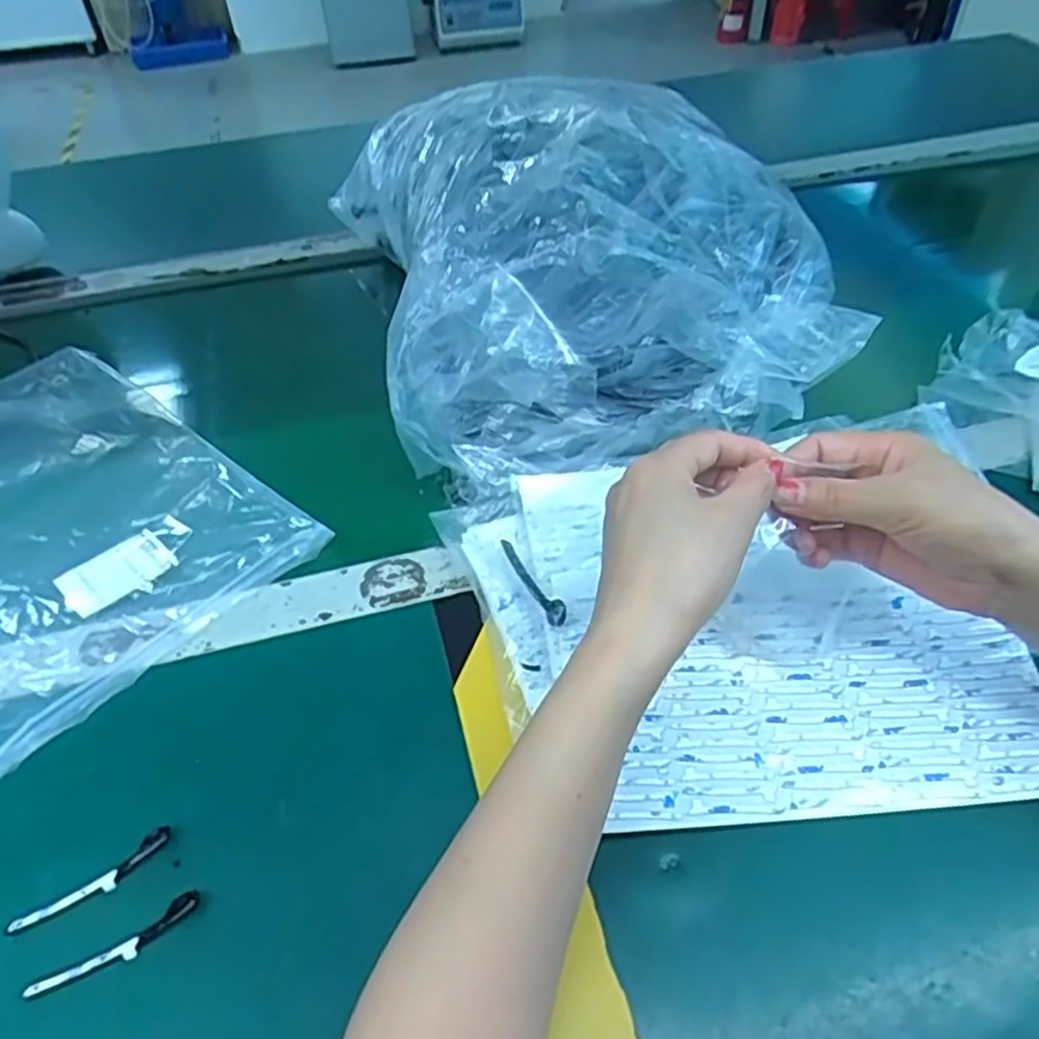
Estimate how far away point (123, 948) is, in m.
0.34
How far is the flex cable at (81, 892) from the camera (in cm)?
35.7
